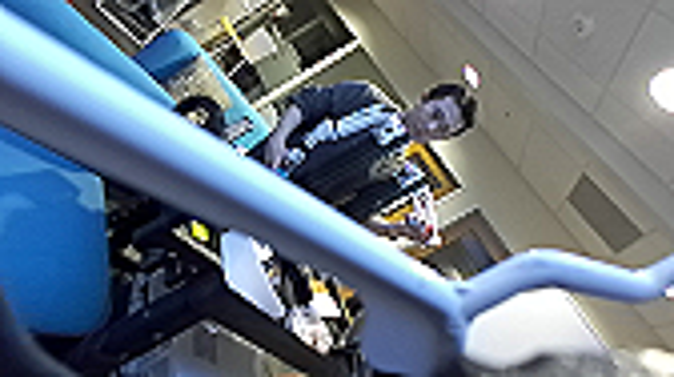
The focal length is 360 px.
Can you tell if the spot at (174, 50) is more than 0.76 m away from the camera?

yes

